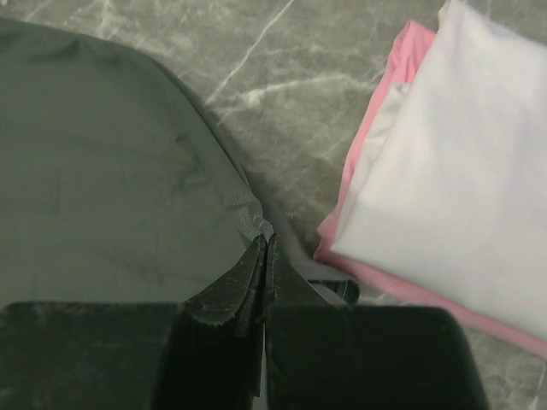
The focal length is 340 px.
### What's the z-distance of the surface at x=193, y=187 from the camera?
approx. 283 millimetres

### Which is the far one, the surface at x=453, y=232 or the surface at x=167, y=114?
the surface at x=167, y=114

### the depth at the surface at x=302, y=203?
approx. 284 millimetres

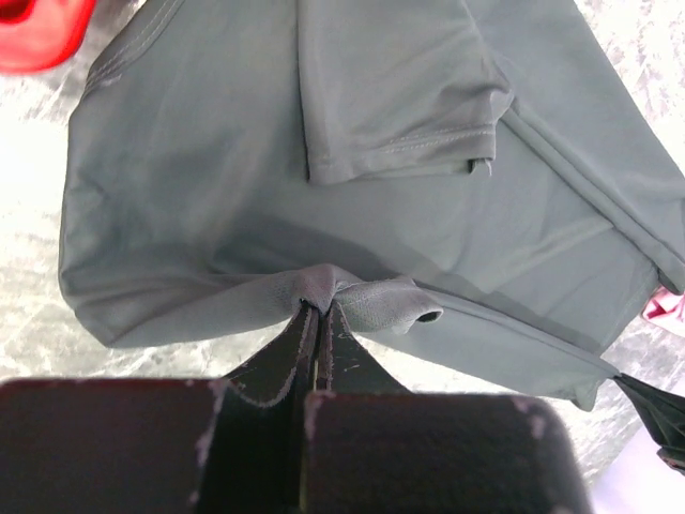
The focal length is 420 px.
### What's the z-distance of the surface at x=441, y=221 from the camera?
approx. 317 millimetres

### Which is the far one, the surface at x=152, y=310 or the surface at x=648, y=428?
the surface at x=648, y=428

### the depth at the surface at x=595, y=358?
approx. 461 millimetres

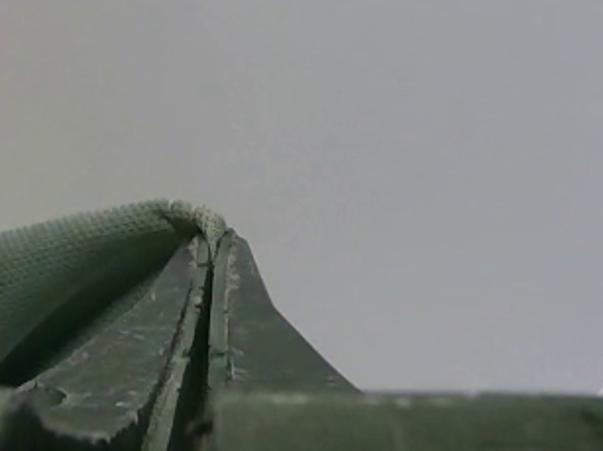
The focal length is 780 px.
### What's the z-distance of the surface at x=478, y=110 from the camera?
approx. 719 millimetres

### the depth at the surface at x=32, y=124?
approx. 868 millimetres

